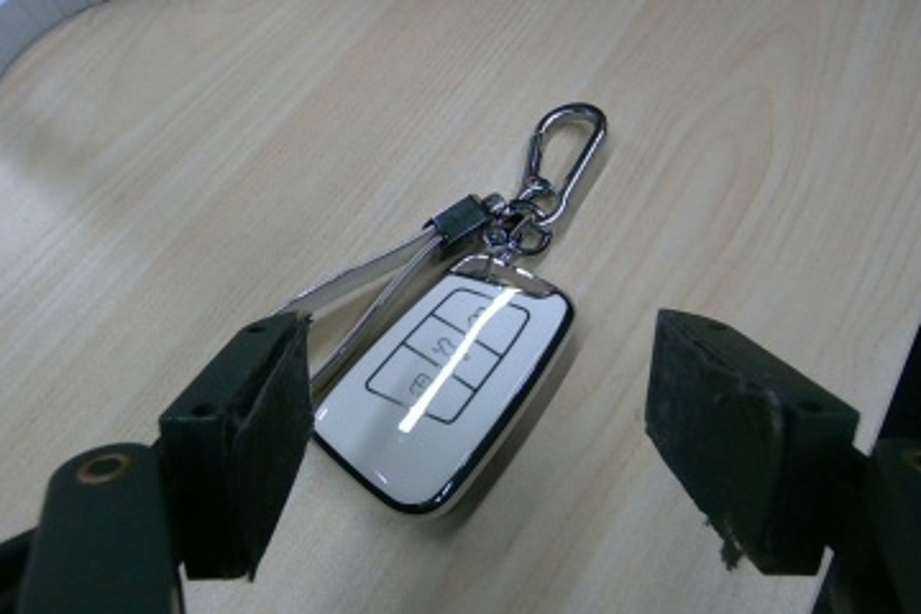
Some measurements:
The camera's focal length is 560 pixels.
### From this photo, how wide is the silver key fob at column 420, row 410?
1.5 inches

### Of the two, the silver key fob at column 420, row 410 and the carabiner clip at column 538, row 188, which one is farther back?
The carabiner clip

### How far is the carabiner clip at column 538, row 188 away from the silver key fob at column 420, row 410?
3.0 inches

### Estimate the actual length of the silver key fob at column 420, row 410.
2.5 inches

